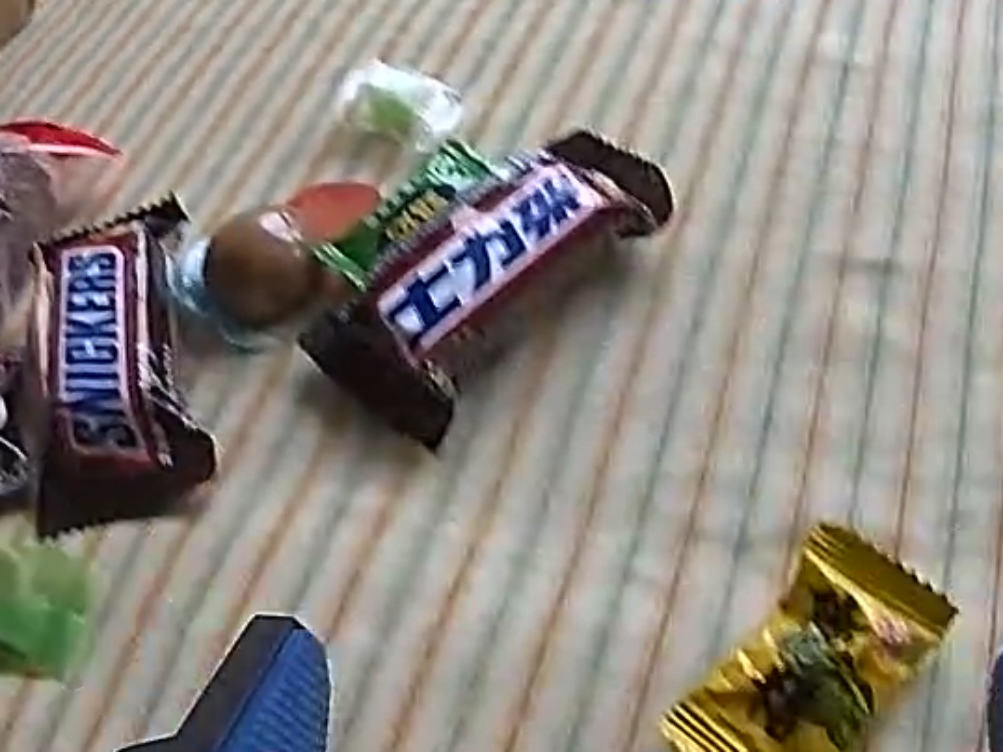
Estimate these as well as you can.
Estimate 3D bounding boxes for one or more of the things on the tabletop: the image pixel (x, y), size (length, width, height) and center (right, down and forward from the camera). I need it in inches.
1. brown chocolate bar: [121, 442]; [2.6, 1.6, 0.7]; [-3.3, -0.1, 9.4] in
2. brown chocolate bar: [440, 304]; [3.1, 1.3, 0.7]; [0.0, -0.8, 9.3] in

